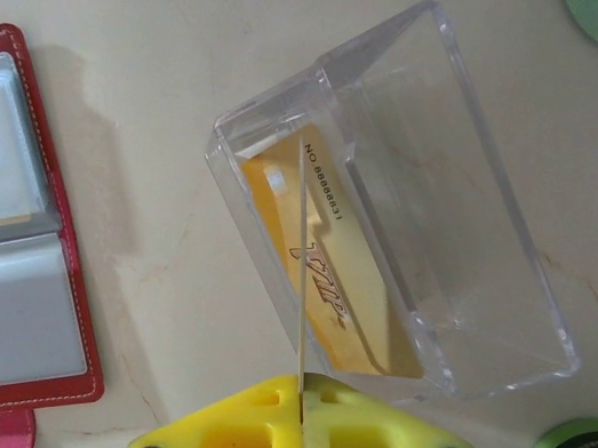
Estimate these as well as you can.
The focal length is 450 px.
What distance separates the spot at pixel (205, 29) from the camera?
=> 6.8 inches
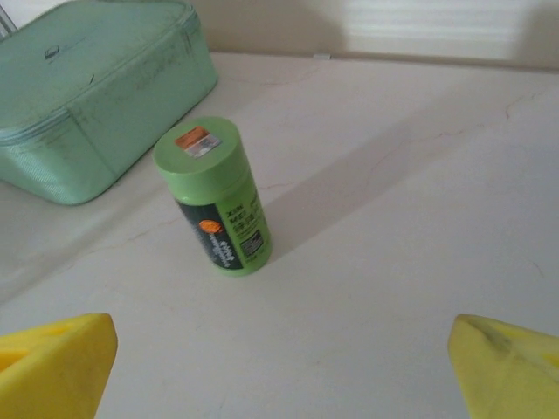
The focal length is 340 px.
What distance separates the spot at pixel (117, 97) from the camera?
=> 12.5 inches
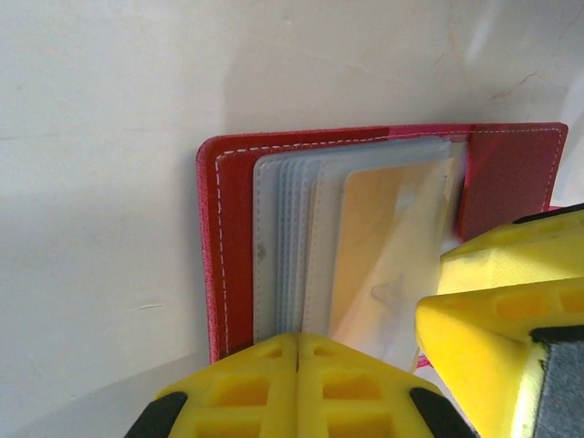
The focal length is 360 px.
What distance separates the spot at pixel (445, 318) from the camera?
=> 3.6 inches
